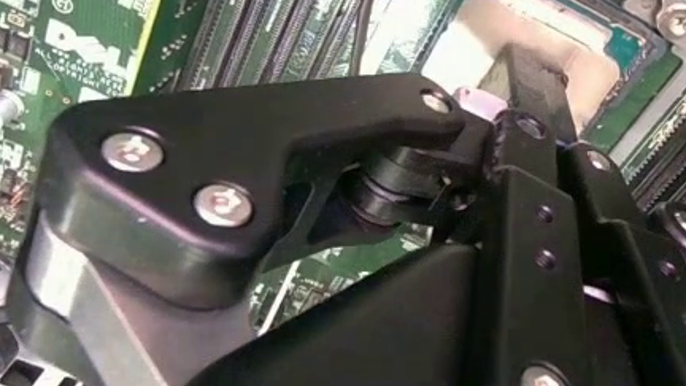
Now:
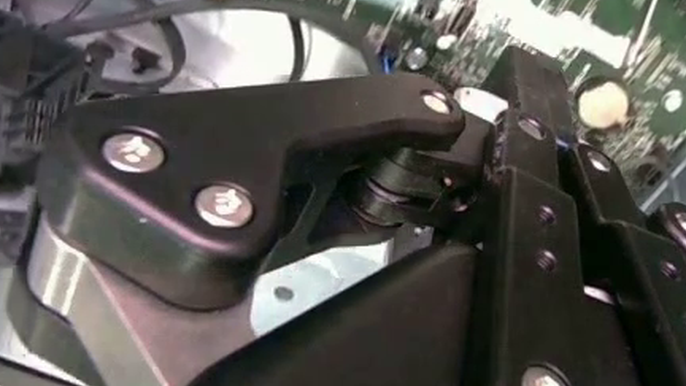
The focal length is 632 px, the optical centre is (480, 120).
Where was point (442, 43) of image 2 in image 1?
hidden
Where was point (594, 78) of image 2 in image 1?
hidden
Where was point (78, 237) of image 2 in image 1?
on the gripper
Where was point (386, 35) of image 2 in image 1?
hidden
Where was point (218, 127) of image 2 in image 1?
on the gripper
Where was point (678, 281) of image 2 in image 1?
on the gripper
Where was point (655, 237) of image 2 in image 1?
on the gripper
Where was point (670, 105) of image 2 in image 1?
out of view
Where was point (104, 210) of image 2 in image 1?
on the gripper
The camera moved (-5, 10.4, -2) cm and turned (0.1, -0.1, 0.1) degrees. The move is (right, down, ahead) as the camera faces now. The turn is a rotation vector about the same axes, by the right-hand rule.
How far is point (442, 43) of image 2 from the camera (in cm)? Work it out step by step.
Same point in image 1: hidden, so can't triangulate
Estimated depth ≈ 22.9 cm
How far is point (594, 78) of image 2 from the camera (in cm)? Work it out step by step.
Same point in image 1: hidden, so can't triangulate
Estimated depth ≈ 24.3 cm
